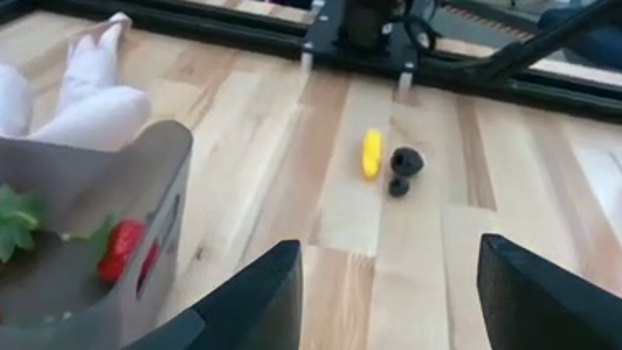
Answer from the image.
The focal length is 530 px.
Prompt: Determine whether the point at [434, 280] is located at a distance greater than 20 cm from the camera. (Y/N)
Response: Y

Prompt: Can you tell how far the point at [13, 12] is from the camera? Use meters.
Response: about 0.566 m

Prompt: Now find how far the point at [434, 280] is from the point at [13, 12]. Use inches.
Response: about 20.2 in

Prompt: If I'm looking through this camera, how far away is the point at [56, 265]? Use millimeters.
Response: about 288 mm

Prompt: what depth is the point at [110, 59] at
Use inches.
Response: about 17.9 in

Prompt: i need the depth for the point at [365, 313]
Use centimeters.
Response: about 29.1 cm

